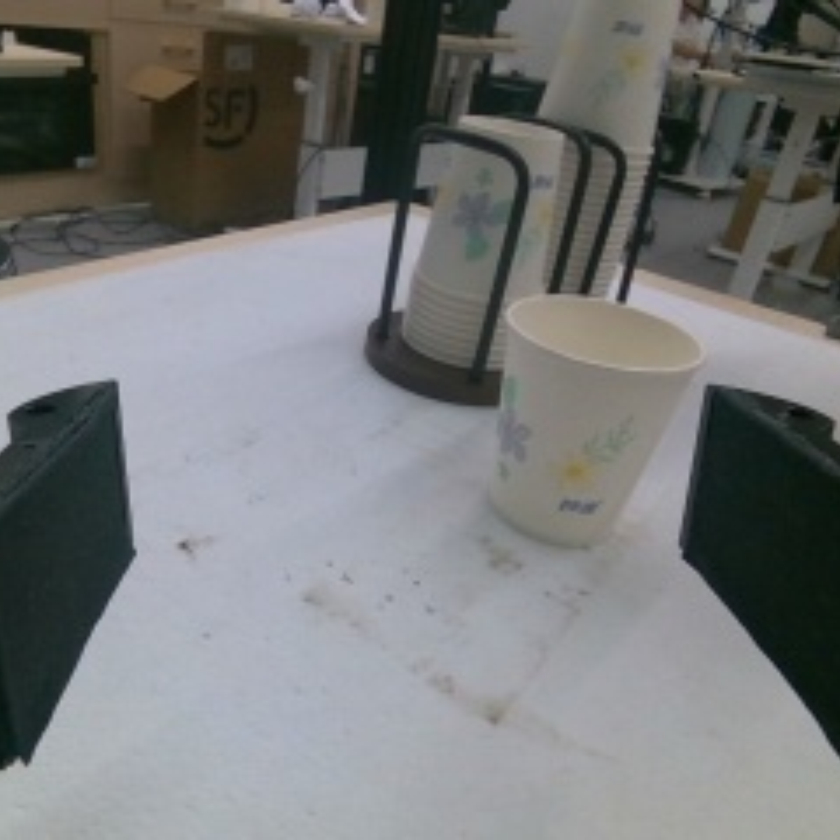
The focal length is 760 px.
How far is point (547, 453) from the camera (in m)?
0.28
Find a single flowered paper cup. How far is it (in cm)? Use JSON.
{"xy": [589, 421], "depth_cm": 26.4}
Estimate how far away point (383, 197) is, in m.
1.66
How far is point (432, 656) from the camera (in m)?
0.24
